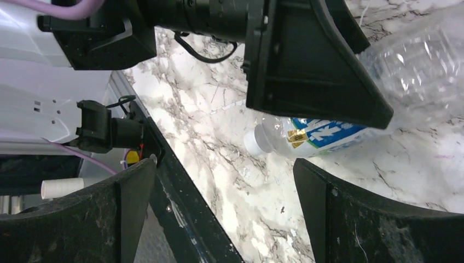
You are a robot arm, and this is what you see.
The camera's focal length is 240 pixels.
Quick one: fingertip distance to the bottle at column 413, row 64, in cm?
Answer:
~18.2 cm
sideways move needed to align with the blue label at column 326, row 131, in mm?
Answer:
79 mm right
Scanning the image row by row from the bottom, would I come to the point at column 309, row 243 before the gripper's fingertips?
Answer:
yes
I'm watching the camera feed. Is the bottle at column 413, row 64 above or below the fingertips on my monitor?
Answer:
above
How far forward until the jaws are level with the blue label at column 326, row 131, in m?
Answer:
~0.036 m
